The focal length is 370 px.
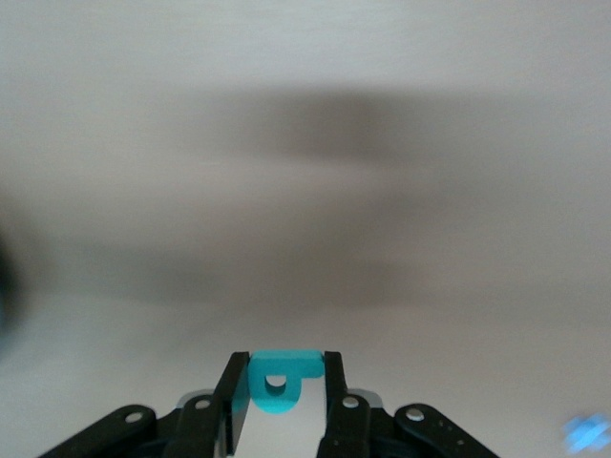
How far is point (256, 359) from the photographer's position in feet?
0.489

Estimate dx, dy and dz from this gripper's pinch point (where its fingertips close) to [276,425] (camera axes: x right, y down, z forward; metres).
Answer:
(-0.015, 0.088, 0.124)

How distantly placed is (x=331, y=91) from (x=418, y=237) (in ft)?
0.314

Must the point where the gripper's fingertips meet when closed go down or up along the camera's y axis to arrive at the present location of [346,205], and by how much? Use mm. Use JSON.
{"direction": "up", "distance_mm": 78}

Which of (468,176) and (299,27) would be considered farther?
(468,176)

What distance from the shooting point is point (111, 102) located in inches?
7.67

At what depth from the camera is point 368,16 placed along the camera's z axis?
0.564ft

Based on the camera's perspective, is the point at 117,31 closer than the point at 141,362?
Yes

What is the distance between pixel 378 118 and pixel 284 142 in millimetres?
50

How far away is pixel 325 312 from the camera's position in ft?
0.793

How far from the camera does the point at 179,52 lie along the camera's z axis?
0.183m

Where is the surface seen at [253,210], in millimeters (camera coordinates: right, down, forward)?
(-32, -13, 215)

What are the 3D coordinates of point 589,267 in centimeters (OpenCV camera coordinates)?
(16.7, 2.1, 21.8)

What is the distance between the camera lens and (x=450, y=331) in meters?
0.243

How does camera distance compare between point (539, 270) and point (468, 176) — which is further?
point (539, 270)

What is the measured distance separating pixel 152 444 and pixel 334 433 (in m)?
0.053

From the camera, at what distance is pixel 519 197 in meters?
0.203

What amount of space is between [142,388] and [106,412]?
0.045m

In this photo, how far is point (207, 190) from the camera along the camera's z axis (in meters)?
0.212

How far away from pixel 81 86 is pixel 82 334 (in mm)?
170

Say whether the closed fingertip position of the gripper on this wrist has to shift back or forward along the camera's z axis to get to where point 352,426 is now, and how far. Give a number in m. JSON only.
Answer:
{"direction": "back", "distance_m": 0.061}

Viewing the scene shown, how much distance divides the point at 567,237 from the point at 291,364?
17.5 cm

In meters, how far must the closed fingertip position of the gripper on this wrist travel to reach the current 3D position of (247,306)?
0.086

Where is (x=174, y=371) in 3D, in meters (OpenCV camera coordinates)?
(-0.099, 0.102, 0.271)

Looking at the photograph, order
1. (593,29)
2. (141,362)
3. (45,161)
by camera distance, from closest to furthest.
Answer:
(593,29) < (45,161) < (141,362)

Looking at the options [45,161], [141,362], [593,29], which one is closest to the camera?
[593,29]

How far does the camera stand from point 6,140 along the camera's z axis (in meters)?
0.207
